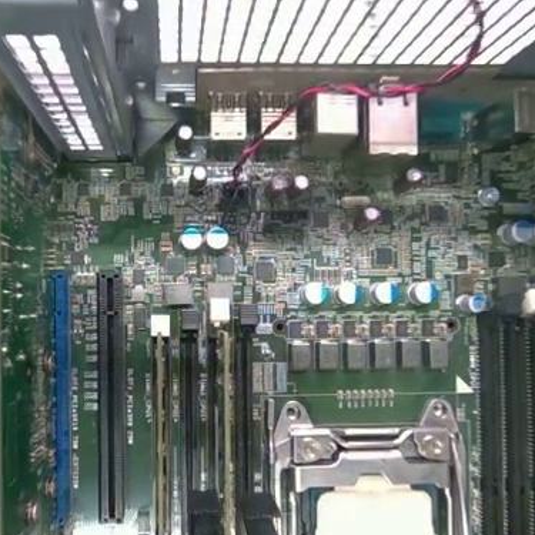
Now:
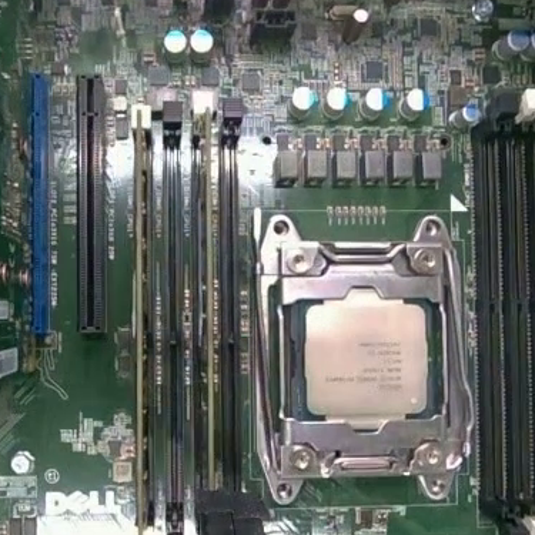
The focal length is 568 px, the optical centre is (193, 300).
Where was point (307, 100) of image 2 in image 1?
[319, 296]
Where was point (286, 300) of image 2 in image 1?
[298, 488]
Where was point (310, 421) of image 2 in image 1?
out of view
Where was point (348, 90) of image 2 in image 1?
[359, 277]
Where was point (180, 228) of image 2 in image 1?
[196, 414]
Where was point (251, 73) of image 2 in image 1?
[265, 262]
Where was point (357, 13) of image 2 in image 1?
[368, 211]
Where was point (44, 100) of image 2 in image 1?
[66, 293]
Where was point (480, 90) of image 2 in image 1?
[485, 273]
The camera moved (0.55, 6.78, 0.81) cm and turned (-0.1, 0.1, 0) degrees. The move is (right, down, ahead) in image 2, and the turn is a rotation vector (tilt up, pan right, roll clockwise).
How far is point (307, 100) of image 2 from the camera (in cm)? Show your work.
Match in image 1: (319, 296)
Lens distortion: small
With the camera's turn undone = (319, 296) rotated by (0.1, -0.1, 0) degrees = (318, 295)
Shift in y = 295 − 100 = 195 px
Pixels from centre = 295 − 300 = -5 px
Depth = (focal length × move down − pixels from centre × move ahead) / shift = (568 × 6.78 − (-5) × 0.81) / 195 = (3851.04 − (-4.05)) / 195 = 3855.09 / 195 = 19.8 cm
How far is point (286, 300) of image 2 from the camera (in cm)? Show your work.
Match in image 1: (298, 488)
Lens distortion: small
With the camera's turn undone = (298, 488) rotated by (0.1, -0.1, 0) degrees = (297, 487)
Shift in y = 487 − 300 = 187 px
Pixels from centre = 487 − 300 = 187 px
Depth = (focal length × move down − pixels from centre × move ahead) / shift = (568 × 6.78 − 187 × 0.81) / 187 = (3851.04 − 151.47) / 187 = 3699.57 / 187 = 19.8 cm
